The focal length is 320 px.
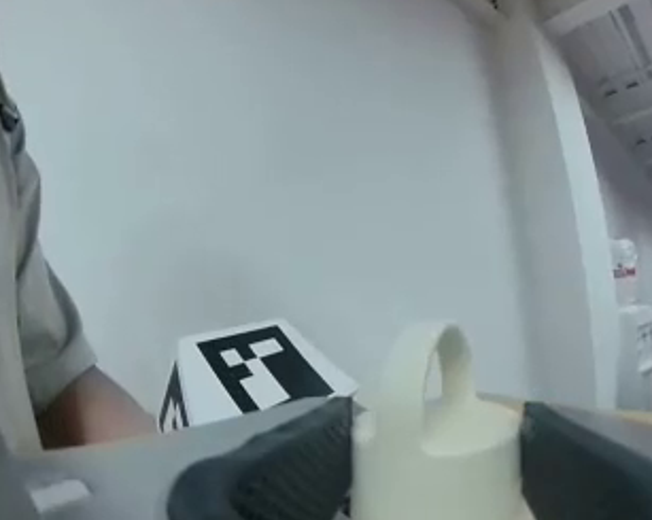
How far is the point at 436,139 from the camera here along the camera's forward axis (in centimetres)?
104.2

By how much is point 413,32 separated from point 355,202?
31.22 inches

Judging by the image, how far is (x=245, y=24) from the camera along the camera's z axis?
0.76 m

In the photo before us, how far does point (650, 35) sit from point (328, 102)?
2.62 m

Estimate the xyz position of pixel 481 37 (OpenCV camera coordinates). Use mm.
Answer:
(721, -1172, 1321)

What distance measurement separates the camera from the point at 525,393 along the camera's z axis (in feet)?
3.58

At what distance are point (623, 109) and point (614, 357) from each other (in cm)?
266.1

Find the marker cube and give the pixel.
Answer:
[249, 366]

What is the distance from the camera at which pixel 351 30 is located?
36.32 inches

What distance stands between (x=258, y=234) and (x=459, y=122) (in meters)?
0.91

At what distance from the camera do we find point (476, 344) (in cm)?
99.7

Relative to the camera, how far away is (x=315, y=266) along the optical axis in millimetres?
777

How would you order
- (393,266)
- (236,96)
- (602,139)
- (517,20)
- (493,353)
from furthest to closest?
(602,139) → (517,20) → (493,353) → (393,266) → (236,96)

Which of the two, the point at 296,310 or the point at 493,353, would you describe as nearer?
the point at 296,310

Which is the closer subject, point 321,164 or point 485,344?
point 321,164

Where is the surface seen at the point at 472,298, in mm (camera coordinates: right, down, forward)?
(493, 137, 1021)

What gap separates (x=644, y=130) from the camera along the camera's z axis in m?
2.41

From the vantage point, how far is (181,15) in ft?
2.25
